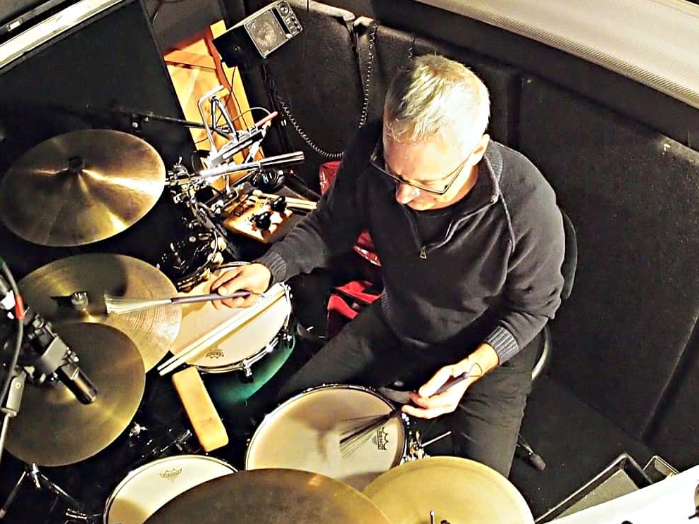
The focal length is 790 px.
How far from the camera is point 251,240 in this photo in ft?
9.74

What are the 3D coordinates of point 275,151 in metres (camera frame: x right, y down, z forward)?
(-0.33, -0.49, 3.43)

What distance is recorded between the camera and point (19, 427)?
2002 millimetres

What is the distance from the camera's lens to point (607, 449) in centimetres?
261

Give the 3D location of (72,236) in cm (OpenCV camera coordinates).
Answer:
(-87, -8, 243)

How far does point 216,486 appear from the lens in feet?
5.21

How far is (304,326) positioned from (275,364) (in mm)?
431

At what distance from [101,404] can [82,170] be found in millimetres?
861

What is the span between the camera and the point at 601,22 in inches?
83.8

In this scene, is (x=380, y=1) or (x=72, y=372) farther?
(x=380, y=1)

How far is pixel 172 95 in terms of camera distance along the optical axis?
3262mm

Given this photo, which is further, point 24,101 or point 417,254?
point 24,101

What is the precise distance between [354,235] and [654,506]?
1447 mm

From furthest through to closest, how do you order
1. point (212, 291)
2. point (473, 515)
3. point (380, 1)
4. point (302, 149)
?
point (302, 149)
point (380, 1)
point (212, 291)
point (473, 515)

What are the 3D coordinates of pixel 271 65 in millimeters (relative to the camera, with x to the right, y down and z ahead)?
(-330, -829, 3287)

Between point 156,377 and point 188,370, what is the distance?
0.37 feet

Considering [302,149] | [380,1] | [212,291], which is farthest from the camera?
[302,149]

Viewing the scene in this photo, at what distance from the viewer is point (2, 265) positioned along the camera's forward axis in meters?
1.59

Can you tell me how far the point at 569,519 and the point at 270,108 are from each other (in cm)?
271

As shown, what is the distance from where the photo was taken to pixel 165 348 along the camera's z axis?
2.27 metres

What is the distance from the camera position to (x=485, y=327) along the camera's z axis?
7.14ft

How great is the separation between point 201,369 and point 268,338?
0.22 metres

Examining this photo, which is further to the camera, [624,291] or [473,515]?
[624,291]
